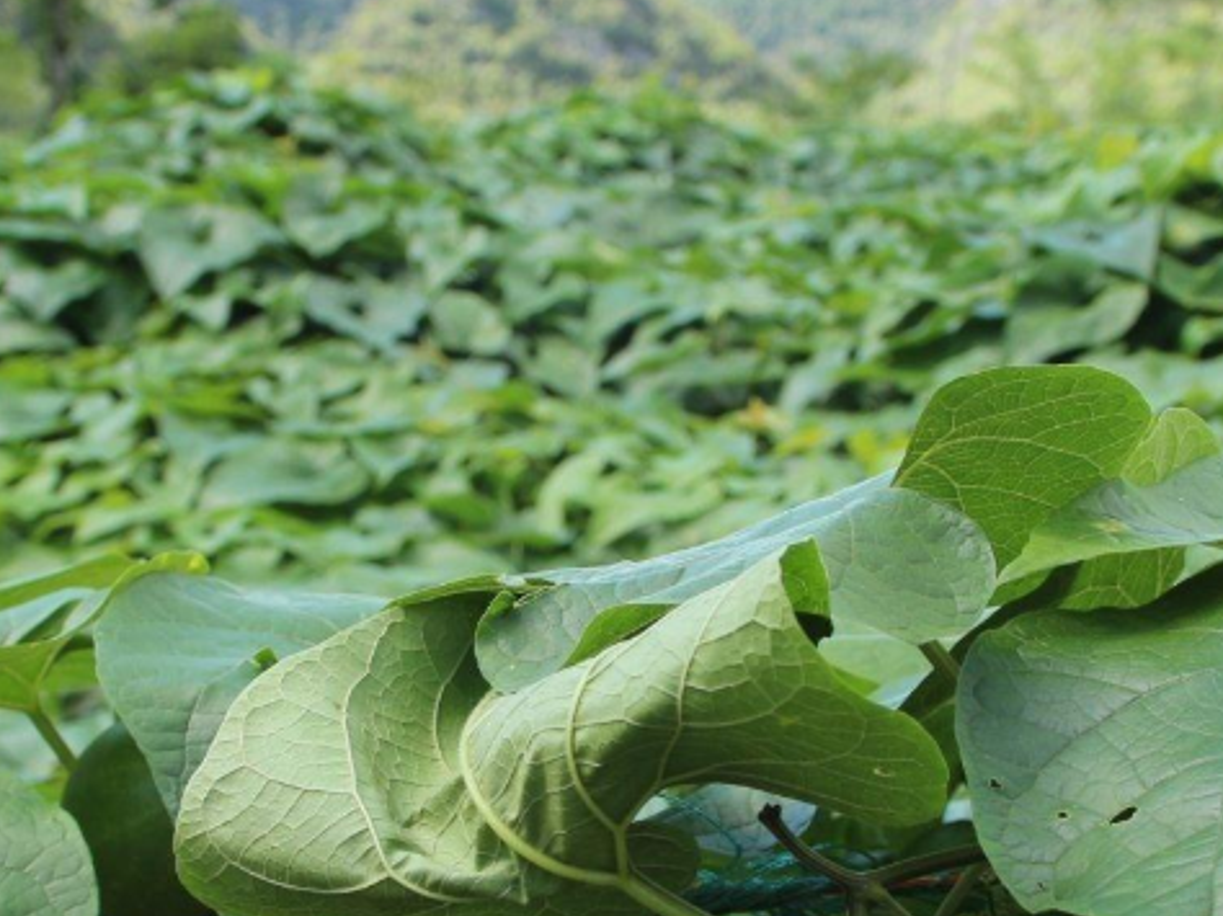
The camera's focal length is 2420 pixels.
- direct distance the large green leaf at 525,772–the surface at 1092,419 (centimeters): 15.5
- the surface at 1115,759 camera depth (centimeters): 49.6
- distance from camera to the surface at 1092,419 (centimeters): 53.4
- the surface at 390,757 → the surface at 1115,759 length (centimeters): 15.1
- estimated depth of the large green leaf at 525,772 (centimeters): 48.7
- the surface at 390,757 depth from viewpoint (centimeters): 51.6
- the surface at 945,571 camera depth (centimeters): 51.4
